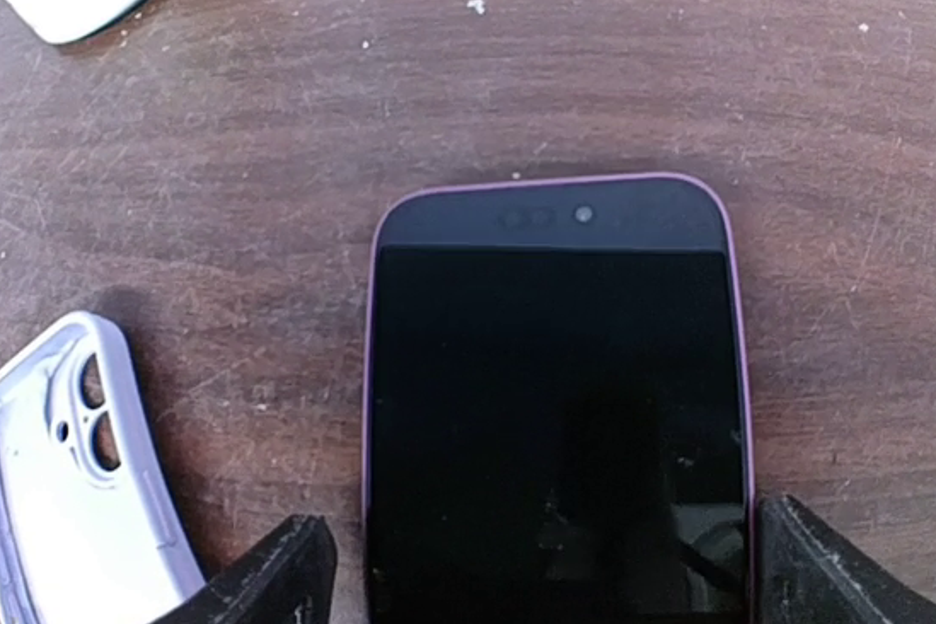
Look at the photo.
1. Suppose a toy car drives from the purple-cased phone located at (631, 179) straight to the photo's left side. Does it have to cross the middle of the photo?
Options: no | yes
yes
2. Where would the phone case located at (86, 549) land, bottom or top, once the image is given a quarter-turn clockwise?
Options: bottom | top
top
3. Suppose a half-photo thumbnail must include the part of the phone case located at (86, 549). Which half, left or right, should it show?
Options: left | right
left
